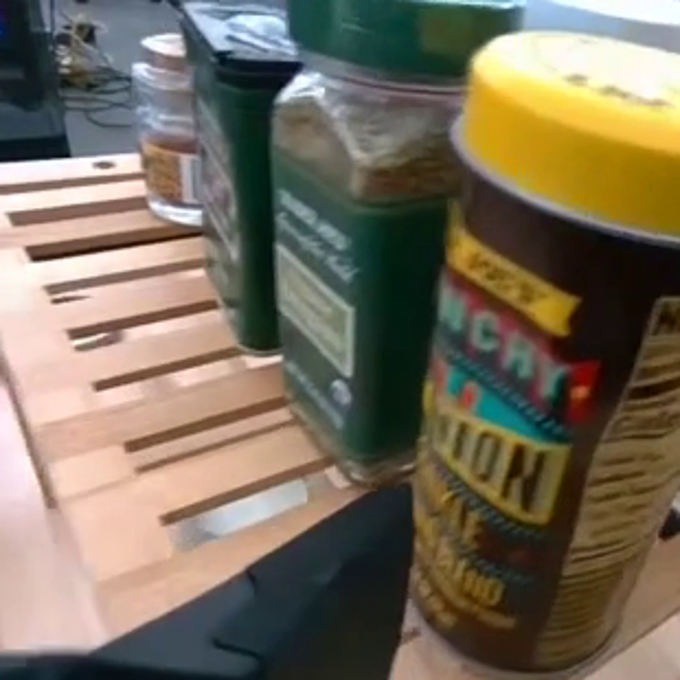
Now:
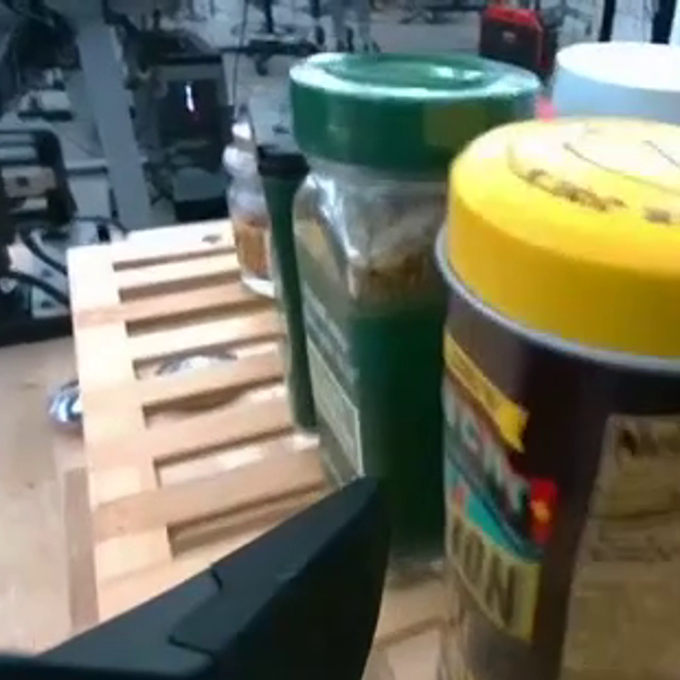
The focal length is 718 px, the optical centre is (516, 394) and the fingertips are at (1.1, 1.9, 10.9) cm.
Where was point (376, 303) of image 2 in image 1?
[381, 202]
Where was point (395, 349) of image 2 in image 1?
[395, 251]
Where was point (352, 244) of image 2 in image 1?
[355, 144]
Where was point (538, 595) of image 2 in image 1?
[563, 477]
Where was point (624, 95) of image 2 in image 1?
[586, 18]
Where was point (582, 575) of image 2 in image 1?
[601, 454]
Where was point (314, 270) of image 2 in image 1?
[299, 175]
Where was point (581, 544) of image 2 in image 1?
[609, 423]
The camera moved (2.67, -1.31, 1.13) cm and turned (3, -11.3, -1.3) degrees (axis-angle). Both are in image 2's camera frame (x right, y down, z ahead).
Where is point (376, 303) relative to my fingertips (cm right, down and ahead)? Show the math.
In image 1: (381, 202)
Lens distortion: small
With the camera's turn undone = (381, 202) rotated by (-3, 11.3, 1.3) degrees = (529, 243)
Parallax in x = 529 - 376 = 153 px
Pixels from centre = 529 - 516 = 13 px
Depth = (focal length * move right - pixels from centre * move ahead) / parallax = (718 * 2.67 - 13 * 1.13) / 153 = (1917.06 - 14.69) / 153 = 1902.37 / 153 = 12.4 cm
Right of the camera = (x - centre x) * depth / focal length = (376 - 516) * 12.4 / 718 = -2.4 cm
Down from the camera = (y - centre y) * depth / focal length = (303 - 394) * 12.4 / 718 = -1.6 cm
Offset = (right, down, depth) - fingertips = (-2.4, -1.6, 12.4) - (1.1, 1.9, 10.9) = (-3.5, -3.5, 1.5) cm
Between the fingers? no
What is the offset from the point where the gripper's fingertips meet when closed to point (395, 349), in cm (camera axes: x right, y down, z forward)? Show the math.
In image 1: (395, 251)
Lens distortion: small
With the camera's turn undone = (395, 251) rotated by (-3, 11.3, 1.3) degrees = (541, 290)
Parallax in x = 541 - 395 = 146 px
Pixels from centre = 541 - 516 = 25 px
Depth = (focal length * move right - pixels from centre * move ahead) / parallax = (718 * 2.67 - 25 * 1.13) / 146 = (1917.06 - 28.25) / 146 = 1888.81 / 146 = 12.9 cm
Right of the camera = (x - centre x) * depth / focal length = (395 - 516) * 12.9 / 718 = -2.2 cm
Down from the camera = (y - centre y) * depth / focal length = (349 - 394) * 12.9 / 718 = -0.8 cm
Offset = (right, down, depth) - fingertips = (-2.2, -0.8, 12.9) - (1.1, 1.9, 10.9) = (-3.3, -2.7, 2.0) cm
Between the fingers? no
